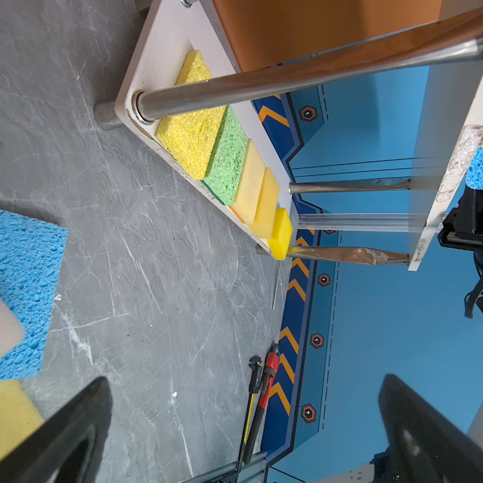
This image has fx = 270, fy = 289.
Prompt: If the arm reached for the image centre instead of the blue sponge located at 13,245, which way would it need to shift to reach the blue sponge located at 13,245, left or right?
Response: left

Prompt: To move the blue sponge located at 13,245 closer to the middle of the picture, which way would it have to go, left or right?
Response: right

